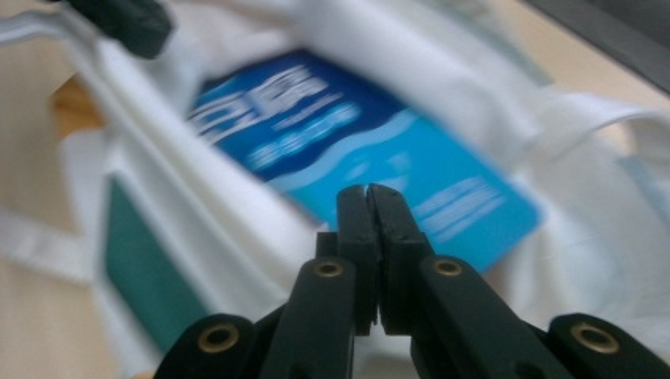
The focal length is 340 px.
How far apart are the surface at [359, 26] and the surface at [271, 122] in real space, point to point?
I'd say 70 millimeters.
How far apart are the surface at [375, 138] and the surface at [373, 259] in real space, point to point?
I'd say 99 millimeters.
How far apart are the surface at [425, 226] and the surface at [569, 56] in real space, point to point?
I'd say 296 millimeters.
